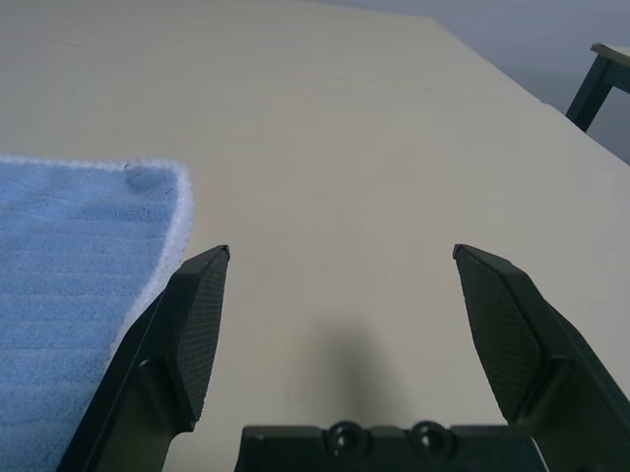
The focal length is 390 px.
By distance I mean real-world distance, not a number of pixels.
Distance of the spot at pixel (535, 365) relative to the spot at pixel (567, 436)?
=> Estimated: 1.4 centimeters.
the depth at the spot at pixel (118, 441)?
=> Depth: 6.4 centimeters.
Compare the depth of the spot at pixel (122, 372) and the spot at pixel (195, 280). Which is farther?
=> That's the spot at pixel (195, 280).
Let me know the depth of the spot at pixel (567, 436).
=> Around 7.6 centimeters.
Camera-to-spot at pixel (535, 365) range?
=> The spot at pixel (535, 365) sits about 7.9 centimeters away.
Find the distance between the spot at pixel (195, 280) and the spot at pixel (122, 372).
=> Roughly 2.8 centimeters in a straight line.
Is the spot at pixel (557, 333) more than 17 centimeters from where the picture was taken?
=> No
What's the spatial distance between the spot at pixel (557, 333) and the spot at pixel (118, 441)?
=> About 8.6 centimeters, straight-line.
